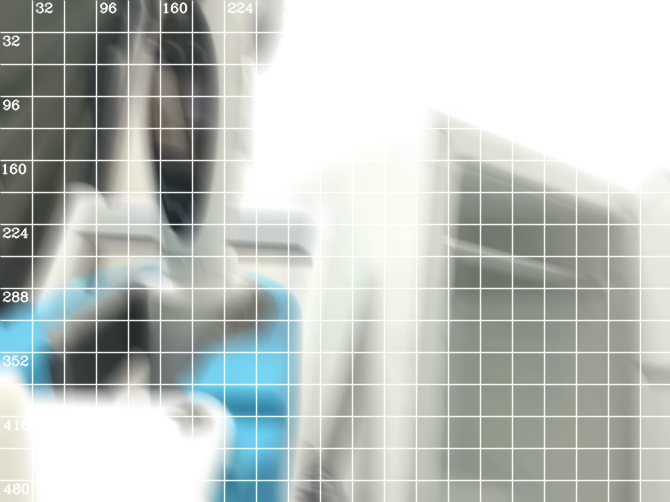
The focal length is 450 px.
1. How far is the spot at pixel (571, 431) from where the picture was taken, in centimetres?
about 56.6 centimetres
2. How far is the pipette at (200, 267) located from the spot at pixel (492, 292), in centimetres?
about 66.1 centimetres
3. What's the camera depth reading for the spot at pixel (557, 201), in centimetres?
about 54.8 centimetres
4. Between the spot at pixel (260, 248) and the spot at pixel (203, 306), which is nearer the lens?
the spot at pixel (203, 306)
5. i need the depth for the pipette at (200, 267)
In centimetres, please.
about 12.0 centimetres
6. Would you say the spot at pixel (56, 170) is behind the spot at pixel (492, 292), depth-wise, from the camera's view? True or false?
true
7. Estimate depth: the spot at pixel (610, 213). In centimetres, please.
about 57.6 centimetres
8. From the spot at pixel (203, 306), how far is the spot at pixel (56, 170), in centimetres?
about 141.4 centimetres
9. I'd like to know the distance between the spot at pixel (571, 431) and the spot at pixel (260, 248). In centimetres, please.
about 44.0 centimetres
